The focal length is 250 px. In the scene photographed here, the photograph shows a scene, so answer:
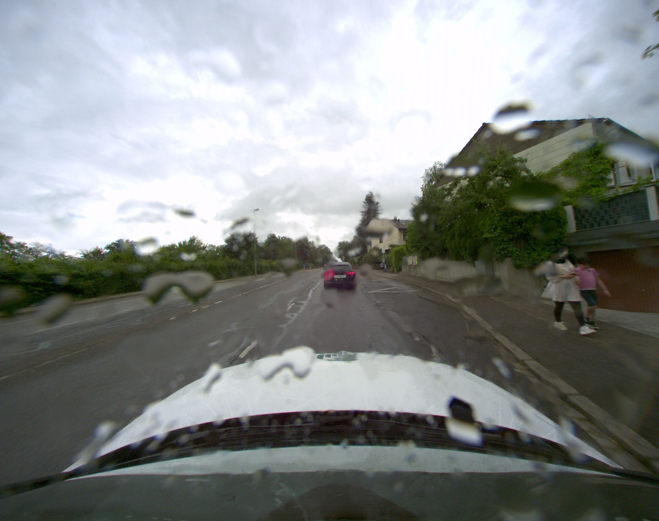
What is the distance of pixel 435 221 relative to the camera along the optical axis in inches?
586

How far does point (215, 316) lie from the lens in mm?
7304

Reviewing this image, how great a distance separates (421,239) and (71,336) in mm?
17978

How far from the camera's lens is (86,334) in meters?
6.05

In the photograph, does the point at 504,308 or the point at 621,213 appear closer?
the point at 504,308

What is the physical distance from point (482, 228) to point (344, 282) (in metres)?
6.73

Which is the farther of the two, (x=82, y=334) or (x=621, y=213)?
(x=621, y=213)

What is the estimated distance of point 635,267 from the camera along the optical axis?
8.23m

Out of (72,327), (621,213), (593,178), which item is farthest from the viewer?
(593,178)

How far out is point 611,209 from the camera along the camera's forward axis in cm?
858

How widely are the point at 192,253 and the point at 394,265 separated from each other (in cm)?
2281

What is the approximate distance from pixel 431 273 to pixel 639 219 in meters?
9.87

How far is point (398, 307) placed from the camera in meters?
7.59

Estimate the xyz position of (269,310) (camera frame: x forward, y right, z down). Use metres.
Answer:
(7.84, -1.87, 1.53)

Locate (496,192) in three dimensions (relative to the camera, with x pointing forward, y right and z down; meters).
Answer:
(9.72, 6.64, -2.67)

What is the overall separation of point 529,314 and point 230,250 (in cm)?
3680

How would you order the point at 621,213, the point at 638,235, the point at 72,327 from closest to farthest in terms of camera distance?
the point at 72,327 → the point at 638,235 → the point at 621,213

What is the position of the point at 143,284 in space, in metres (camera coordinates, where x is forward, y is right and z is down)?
(20.85, -15.33, 1.95)

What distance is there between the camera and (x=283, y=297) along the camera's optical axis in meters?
11.0

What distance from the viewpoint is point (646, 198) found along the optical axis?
7786 mm

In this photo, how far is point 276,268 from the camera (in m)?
56.7

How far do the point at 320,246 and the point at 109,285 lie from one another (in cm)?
1624
